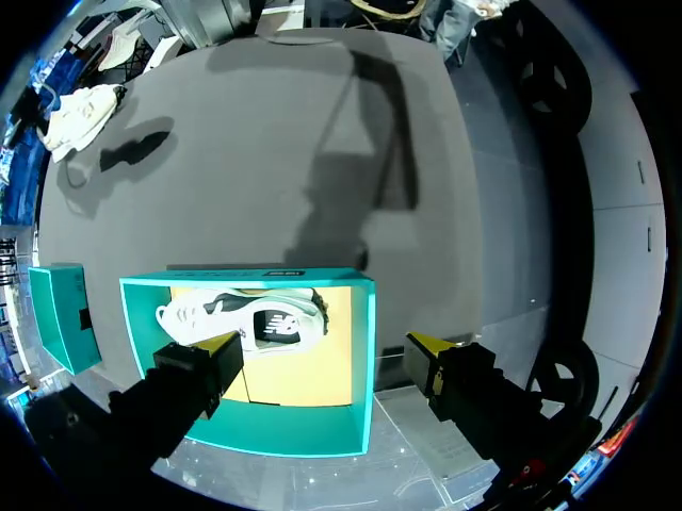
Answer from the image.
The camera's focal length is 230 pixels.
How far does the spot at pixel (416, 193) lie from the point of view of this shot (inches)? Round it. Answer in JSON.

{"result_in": 15}

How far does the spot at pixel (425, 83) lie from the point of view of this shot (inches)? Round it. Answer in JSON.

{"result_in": 15}

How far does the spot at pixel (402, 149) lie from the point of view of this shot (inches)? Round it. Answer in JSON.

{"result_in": 15}

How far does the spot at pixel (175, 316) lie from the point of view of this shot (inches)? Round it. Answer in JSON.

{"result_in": 12}

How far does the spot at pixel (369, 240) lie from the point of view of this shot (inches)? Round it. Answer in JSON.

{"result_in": 15}

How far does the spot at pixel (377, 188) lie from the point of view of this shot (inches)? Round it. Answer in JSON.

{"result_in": 15}

